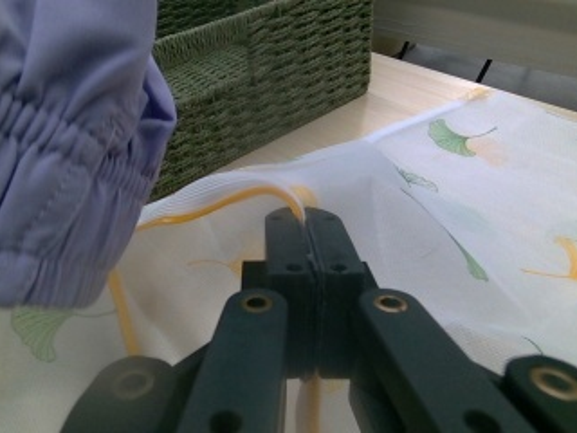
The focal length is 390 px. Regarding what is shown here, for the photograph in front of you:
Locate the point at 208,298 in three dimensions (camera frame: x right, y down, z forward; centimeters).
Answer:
(-4.3, 4.4, 20.9)

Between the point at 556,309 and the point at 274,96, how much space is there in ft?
0.85

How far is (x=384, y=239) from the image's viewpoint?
10.67 inches

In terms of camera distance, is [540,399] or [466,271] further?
[466,271]

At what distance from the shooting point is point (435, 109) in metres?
0.39

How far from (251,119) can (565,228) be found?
0.25m

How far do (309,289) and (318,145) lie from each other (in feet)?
0.98

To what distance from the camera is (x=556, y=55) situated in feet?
3.80

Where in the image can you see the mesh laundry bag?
(516, 224)

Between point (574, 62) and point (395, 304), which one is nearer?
point (395, 304)

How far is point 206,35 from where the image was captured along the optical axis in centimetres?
28.6

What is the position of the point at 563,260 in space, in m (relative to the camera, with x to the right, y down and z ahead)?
(0.168, 0.027, 0.249)

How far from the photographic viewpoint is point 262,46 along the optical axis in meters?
0.32

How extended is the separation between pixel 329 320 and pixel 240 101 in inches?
11.16

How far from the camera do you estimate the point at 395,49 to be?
1490 millimetres

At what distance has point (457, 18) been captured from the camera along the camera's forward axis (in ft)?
4.21

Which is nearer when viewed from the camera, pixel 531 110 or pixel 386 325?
pixel 386 325

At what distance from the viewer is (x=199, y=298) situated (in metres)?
0.21
